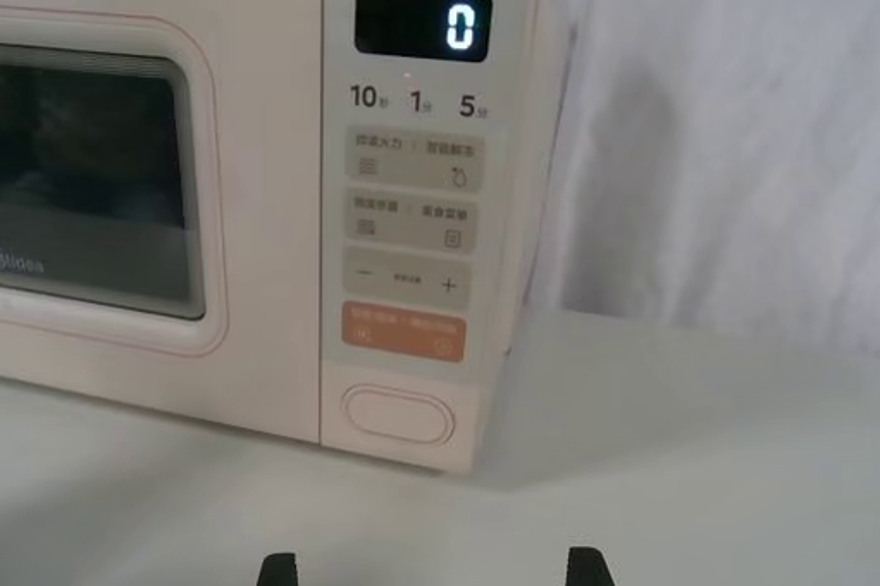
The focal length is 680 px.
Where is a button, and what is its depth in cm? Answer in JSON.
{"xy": [398, 416], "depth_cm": 33.7}
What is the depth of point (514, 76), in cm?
25.6
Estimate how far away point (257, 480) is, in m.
0.350
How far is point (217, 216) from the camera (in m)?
0.316
